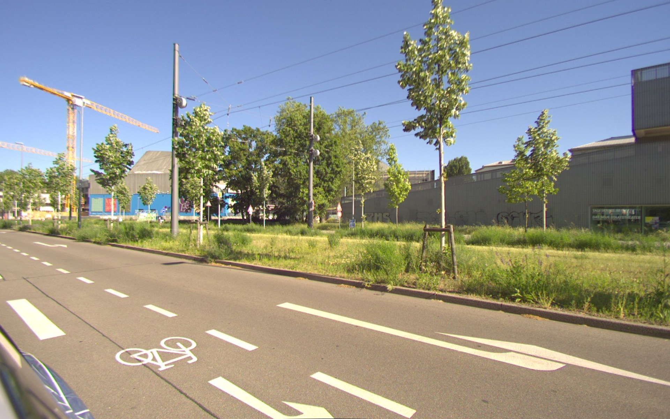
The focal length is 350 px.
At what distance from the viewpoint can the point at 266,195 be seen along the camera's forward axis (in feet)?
93.5

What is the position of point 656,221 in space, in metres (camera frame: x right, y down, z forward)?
(25.57, 0.97, 27.25)

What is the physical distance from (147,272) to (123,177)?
44.8 ft

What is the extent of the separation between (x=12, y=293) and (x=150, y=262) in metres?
4.27

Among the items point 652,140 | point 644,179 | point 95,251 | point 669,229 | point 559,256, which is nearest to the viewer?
point 559,256

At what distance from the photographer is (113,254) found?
1324 cm

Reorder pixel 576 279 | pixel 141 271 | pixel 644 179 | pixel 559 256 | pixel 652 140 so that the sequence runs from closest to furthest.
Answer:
pixel 576 279
pixel 141 271
pixel 559 256
pixel 644 179
pixel 652 140

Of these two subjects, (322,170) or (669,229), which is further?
(322,170)

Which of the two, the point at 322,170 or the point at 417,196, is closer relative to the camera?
the point at 417,196

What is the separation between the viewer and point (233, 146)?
176ft

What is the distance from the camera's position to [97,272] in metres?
9.17

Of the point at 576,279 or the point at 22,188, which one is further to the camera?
the point at 22,188

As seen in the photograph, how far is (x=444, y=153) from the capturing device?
7.48m

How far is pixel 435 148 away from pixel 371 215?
3944 centimetres

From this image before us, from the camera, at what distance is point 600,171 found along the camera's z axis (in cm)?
2975

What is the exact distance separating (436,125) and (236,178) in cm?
4970

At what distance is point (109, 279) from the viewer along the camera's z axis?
8.05 metres

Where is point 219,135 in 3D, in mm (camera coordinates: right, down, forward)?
(-4357, -2802, 13770)

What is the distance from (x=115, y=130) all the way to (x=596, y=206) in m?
36.9

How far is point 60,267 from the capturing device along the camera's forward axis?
10060 mm

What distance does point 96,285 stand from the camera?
7.46 meters

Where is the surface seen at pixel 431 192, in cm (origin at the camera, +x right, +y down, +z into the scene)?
(1188, -179, 4083)

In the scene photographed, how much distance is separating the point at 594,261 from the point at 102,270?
42.7 feet
